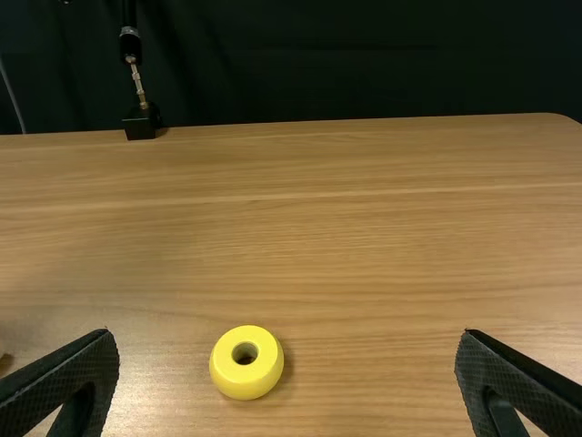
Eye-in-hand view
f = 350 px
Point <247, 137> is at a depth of 56.1cm.
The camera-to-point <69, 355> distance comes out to 7.7cm.
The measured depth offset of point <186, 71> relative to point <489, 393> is 59.6cm.
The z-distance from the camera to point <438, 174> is 44.5cm.
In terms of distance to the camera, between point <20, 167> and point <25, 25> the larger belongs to point <25, 25>.
